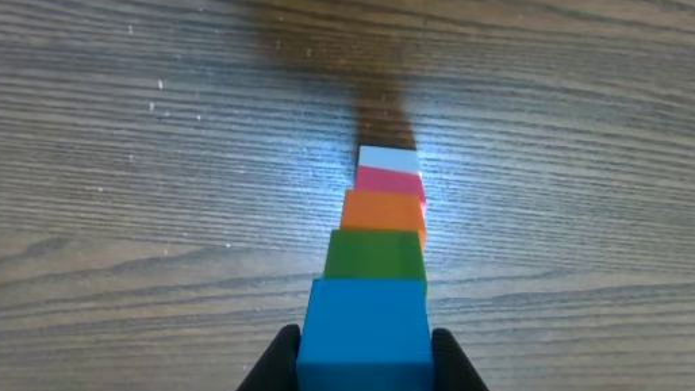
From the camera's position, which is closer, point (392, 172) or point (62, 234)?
point (392, 172)

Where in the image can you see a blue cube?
[365, 365]

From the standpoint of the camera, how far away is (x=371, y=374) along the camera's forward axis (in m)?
0.080

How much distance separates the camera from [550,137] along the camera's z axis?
19.5 cm

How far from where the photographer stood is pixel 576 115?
191 mm

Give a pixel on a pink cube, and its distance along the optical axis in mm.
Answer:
(388, 179), 175 mm

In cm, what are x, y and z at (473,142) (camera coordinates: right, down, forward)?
(5.7, -2.4, 19.8)

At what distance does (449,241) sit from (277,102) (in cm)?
10.6

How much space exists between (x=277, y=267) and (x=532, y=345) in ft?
0.491

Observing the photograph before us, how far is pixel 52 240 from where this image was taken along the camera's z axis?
9.05 inches

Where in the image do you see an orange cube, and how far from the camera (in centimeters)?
[381, 210], 14.1 centimeters

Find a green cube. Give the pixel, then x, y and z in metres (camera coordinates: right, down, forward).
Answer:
(373, 255), at (0.007, 0.016, 0.119)

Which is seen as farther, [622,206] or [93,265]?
[93,265]

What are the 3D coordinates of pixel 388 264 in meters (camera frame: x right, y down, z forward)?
(0.011, 0.018, 0.115)

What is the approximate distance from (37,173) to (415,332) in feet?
0.683

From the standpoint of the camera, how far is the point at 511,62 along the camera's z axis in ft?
0.602

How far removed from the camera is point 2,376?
0.891 feet

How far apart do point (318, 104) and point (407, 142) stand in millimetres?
43

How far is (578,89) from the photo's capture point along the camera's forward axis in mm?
186

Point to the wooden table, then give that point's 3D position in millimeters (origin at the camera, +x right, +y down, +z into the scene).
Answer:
[102, 171], at (-114, -11, 213)

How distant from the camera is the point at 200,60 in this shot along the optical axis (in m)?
0.190

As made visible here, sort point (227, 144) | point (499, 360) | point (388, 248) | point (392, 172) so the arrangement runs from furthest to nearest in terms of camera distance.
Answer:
point (499, 360)
point (227, 144)
point (392, 172)
point (388, 248)
